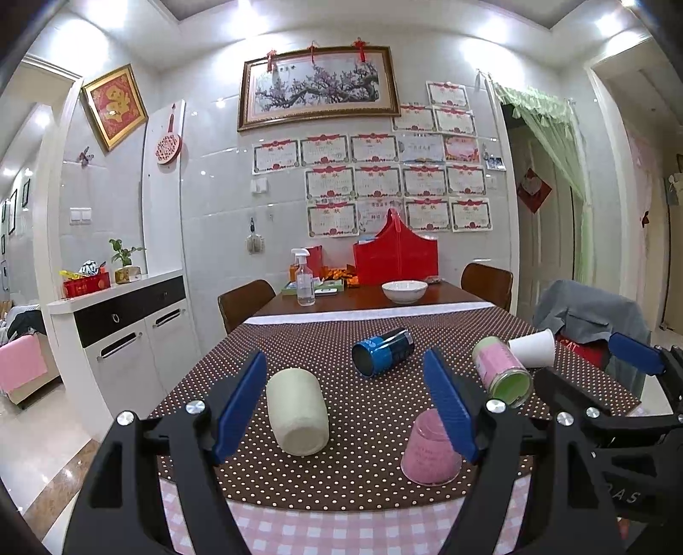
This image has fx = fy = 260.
- Tell me how far it is between pixel x=335, y=133 and pixel x=249, y=311. Report lengths in feet. No need to be exact.
= 4
- Tell me how far it is between pixel x=204, y=257 and pixel x=530, y=119. Report lengths in feet. No need to be exact.
= 8
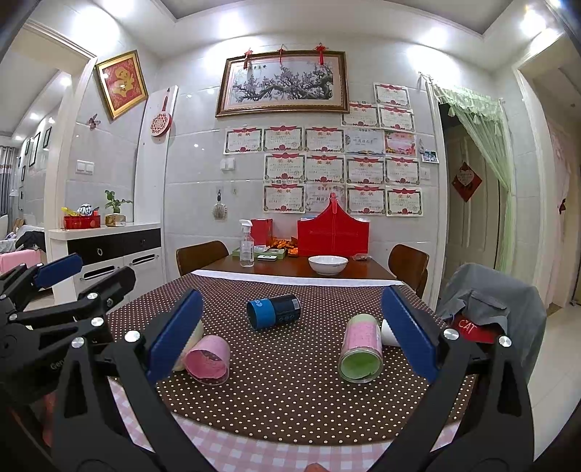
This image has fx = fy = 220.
- Tell me how far it is between pixel x=435, y=253 and pixel x=186, y=353. Report lengths in feet. No need to be exact.
= 5
- Tell me how far it is between pixel x=219, y=198 and pixel x=229, y=309. Report lengths in feet. No need to be exact.
= 4
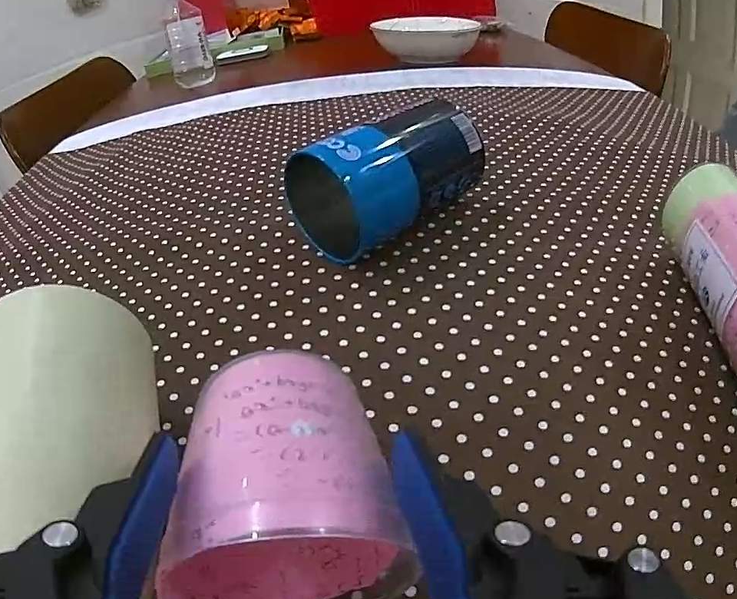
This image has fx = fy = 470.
- Tell me how far it is between pixel x=309, y=183 and pixel x=478, y=20. Report lengths in feet. No need to be exact.
= 3
- Tell me how far it is between pixel x=314, y=20 and pixel x=656, y=345. Report lengths in feet. No need to be exact.
= 3
